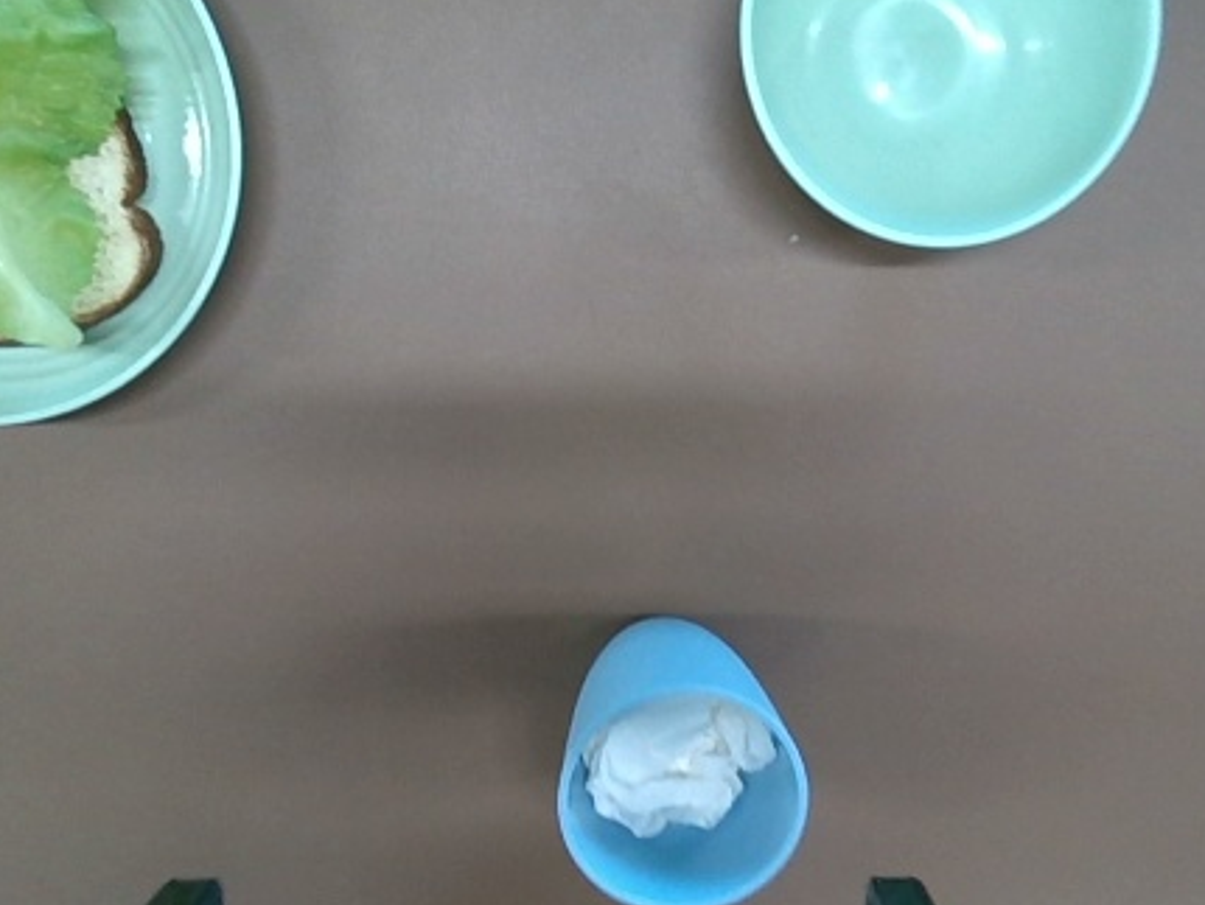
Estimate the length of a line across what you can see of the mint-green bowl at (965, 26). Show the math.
Actual size ≈ 13.4 cm
Edge pixels: (741, 26), (1158, 26)
Apparent size = 1158 - 741 = 417 px
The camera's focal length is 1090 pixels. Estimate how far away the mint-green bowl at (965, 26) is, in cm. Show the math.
Depth = focal length · actual size / apparent size = 1090 · 13.4 / 417 = 35.0 cm
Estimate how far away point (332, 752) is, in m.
0.44
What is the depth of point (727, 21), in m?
0.39
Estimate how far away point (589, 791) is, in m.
0.38
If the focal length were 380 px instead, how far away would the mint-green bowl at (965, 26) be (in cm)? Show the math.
Depth = focal length · actual size / apparent size = 380 · 13.4 / 417 = 12.2 cm
